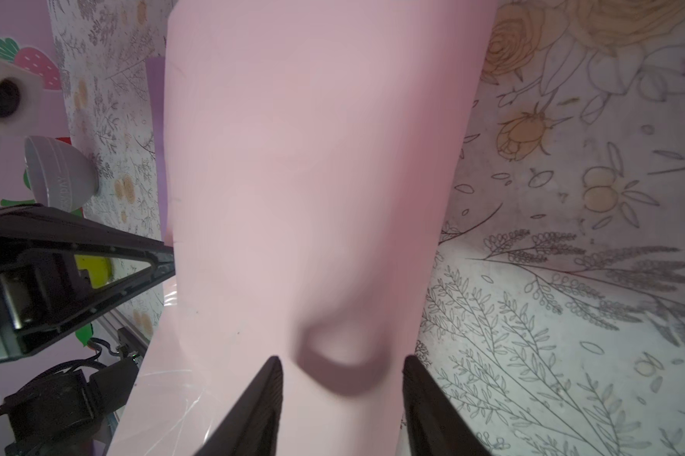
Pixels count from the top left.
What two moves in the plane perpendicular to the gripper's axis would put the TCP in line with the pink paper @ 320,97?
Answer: Left 6 mm and up 84 mm.
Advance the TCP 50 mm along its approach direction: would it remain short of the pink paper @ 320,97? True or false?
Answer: False.
